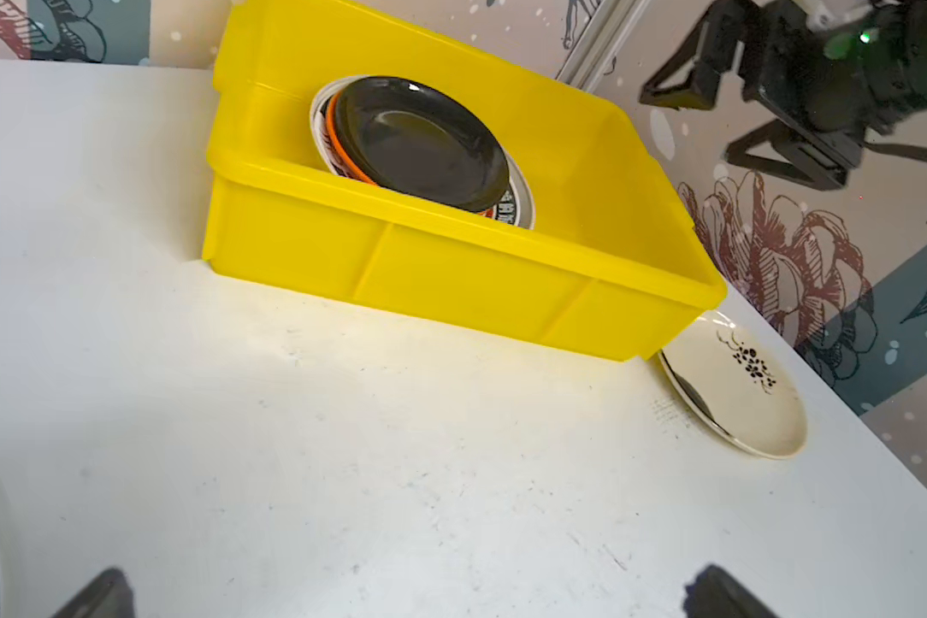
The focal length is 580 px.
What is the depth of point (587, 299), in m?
0.405
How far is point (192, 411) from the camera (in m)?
0.307
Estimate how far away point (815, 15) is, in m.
0.386
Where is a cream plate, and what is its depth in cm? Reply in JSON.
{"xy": [737, 387], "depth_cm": 51.1}
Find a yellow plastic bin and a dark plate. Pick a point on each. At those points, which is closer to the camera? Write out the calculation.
Yellow plastic bin: at (444, 267), depth ≈ 37.3 cm
Dark plate: at (416, 138), depth ≈ 48.1 cm
Comparison: 37.3 < 48.1
Closer: yellow plastic bin
